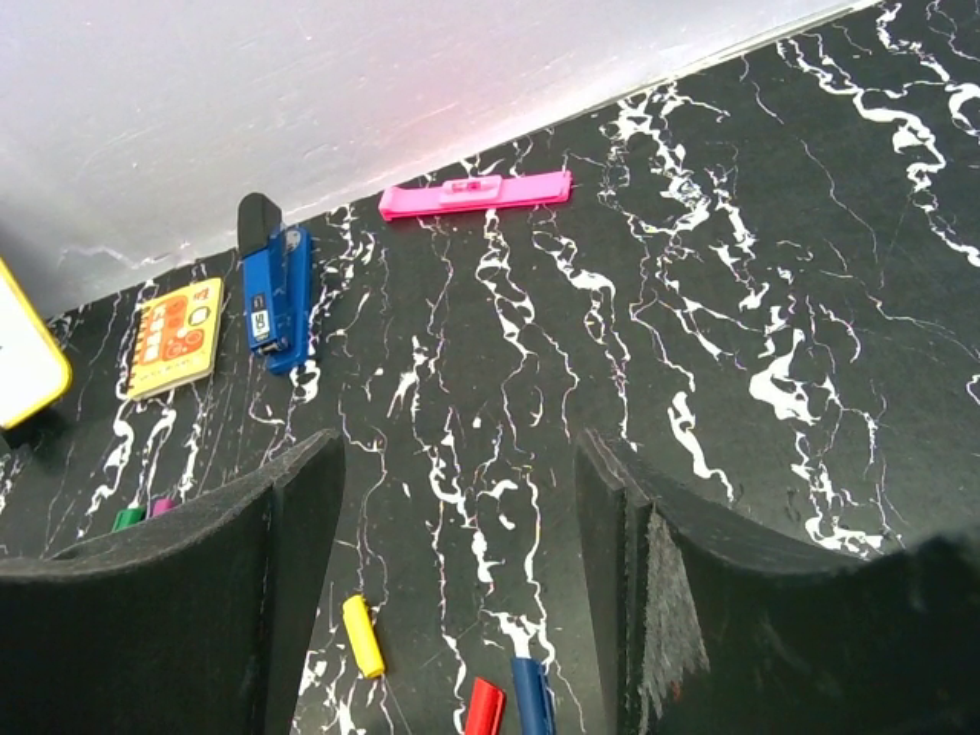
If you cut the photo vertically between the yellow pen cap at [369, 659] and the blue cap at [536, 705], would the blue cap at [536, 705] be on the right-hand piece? yes
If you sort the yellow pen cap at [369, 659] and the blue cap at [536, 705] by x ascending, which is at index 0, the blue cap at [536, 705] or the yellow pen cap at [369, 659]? the yellow pen cap
